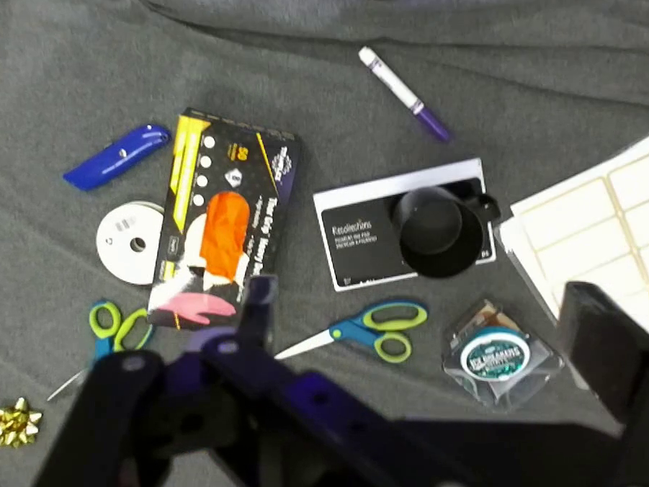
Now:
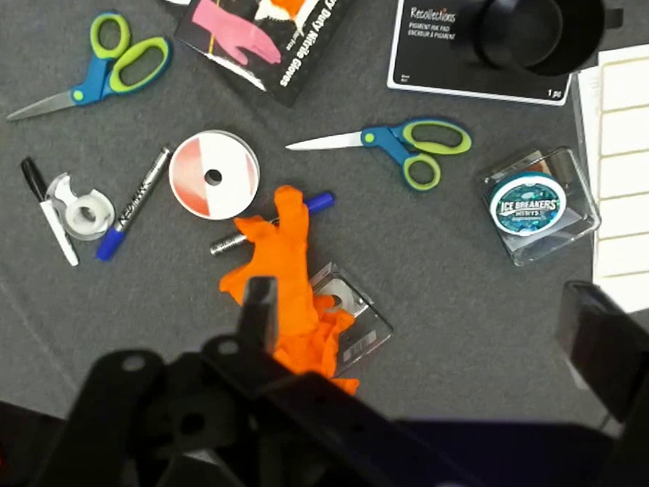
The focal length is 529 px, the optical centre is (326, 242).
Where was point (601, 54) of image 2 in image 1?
[513, 207]
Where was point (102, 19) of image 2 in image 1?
[96, 309]
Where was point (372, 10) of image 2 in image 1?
[302, 235]
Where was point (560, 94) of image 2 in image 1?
[489, 252]
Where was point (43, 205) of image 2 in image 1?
hidden
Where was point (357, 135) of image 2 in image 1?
[326, 333]
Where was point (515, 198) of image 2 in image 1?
[480, 355]
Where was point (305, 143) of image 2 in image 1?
[286, 351]
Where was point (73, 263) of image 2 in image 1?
out of view
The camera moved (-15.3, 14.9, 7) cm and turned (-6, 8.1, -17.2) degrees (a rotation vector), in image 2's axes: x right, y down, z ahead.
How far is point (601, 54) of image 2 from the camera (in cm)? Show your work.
In image 1: (513, 207)
Lens distortion: small
With the camera's turn undone = (513, 207) rotated by (6, -8.1, 17.2) degrees = (444, 198)
Disparity in x = 444 - 601 = -157 px
Pixels from centre = 444 - 326 = 118 px
Depth = (focal length * move right - pixels from centre * move ahead) / disparity = (529 * (-15.3) - 118 * 7) / (-157) = (-8093.7 - 826) / (-157) = -8919.7 / (-157) = 56.8 cm
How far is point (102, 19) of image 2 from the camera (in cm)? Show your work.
In image 1: (96, 309)
Lens distortion: small
With the camera's turn undone = (96, 309) rotated by (6, -8.1, 17.2) degrees = (0, 169)
Disparity in y = 169 - 19 = 150 px
Pixels from centre = 169 - 242 = -73 px
Depth = (focal length * move down - pixels from centre * move ahead) / disparity = (529 * 14.9 - (-73) * 7) / 150 = (7882.1 - (-511)) / 150 = 8393.1 / 150 = 56.0 cm
